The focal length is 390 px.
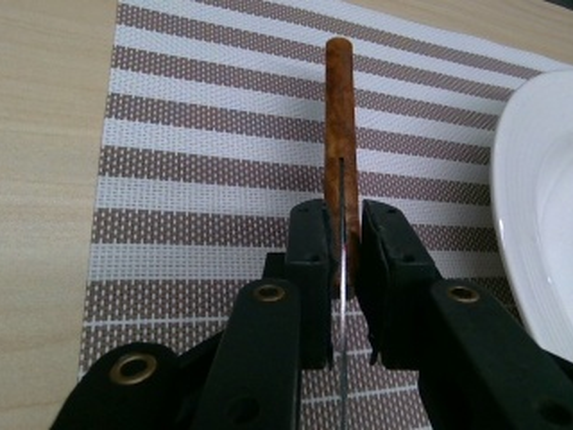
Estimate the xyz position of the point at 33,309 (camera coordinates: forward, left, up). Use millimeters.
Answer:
(107, 67, -25)

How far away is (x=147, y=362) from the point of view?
0.061m

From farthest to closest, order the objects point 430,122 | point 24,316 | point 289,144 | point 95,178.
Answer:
point 430,122 > point 289,144 > point 95,178 > point 24,316

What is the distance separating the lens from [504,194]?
0.417 ft

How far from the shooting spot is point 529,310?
109 mm

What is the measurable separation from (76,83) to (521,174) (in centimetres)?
16.6

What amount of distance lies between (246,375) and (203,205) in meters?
0.087

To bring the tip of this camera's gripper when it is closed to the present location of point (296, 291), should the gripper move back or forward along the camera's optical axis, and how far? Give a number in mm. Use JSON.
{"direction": "back", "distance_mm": 41}

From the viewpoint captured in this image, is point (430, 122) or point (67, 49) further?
point (430, 122)

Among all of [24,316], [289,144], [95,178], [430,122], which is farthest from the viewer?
[430,122]

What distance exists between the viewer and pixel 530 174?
0.149m

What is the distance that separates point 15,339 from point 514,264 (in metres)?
0.141

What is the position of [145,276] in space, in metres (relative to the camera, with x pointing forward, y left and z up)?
(0.118, 0.041, -0.018)

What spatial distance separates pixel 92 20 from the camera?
152mm

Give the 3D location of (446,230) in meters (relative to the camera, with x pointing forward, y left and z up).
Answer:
(0.159, -0.067, -0.006)

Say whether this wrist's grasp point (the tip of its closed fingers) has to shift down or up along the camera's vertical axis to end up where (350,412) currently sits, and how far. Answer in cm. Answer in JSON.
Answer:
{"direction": "down", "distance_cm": 5.3}

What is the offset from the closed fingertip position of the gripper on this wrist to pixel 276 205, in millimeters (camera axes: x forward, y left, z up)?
(28, 20, 11)

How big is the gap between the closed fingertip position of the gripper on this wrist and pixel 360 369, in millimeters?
45

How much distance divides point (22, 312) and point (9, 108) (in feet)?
0.218

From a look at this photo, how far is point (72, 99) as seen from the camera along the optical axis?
0.136 m

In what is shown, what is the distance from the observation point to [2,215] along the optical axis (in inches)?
4.51

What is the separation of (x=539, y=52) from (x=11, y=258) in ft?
1.007

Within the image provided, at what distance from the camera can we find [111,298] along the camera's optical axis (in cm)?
11.3

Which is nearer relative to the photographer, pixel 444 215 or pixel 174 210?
pixel 174 210

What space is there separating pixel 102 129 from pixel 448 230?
137 millimetres

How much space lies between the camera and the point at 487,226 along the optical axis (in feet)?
0.547

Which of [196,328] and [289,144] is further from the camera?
[289,144]
